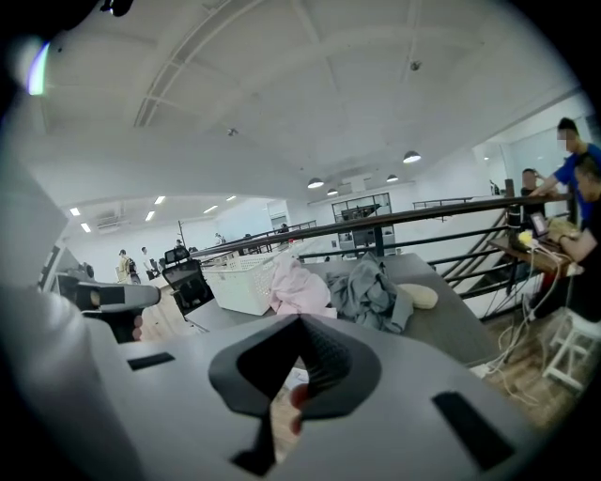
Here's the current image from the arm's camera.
[INFO] depth order the spot at pixel 327,142 vs the spot at pixel 232,148 - farther: the spot at pixel 327,142
[INFO] the spot at pixel 226,290 depth (from camera): 57.5 centimeters
[INFO] dist the spot at pixel 226,290 to the spot at pixel 337,297: 47.3 centimeters
[INFO] viewer distance to the spot at pixel 337,297: 45.5 centimeters
[INFO] foreground pick, the spot at pixel 268,287 vs the spot at pixel 395,294: the spot at pixel 395,294
[INFO] distance from camera to the spot at pixel 378,314: 36.6 centimeters
[INFO] Euclidean distance the spot at pixel 268,287 to the spot at pixel 327,142: 471.4 centimeters
